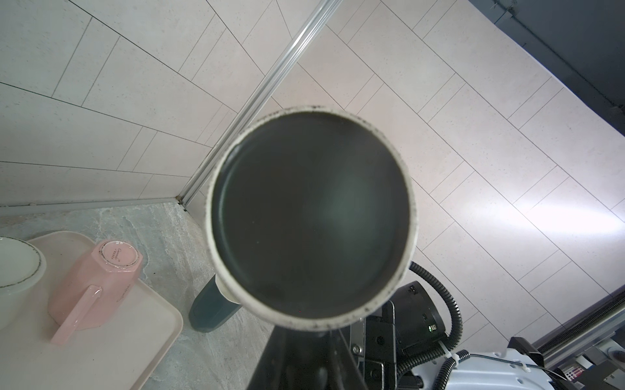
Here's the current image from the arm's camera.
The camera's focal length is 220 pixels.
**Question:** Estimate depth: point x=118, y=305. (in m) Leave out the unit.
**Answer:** 0.338

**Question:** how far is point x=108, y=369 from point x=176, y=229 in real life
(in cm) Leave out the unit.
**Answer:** 34.1

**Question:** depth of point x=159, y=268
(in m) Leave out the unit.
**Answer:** 0.482

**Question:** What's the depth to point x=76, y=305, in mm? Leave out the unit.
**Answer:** 282

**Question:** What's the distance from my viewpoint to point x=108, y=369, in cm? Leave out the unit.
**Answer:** 30.8

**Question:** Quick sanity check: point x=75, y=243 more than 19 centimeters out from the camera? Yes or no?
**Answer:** yes

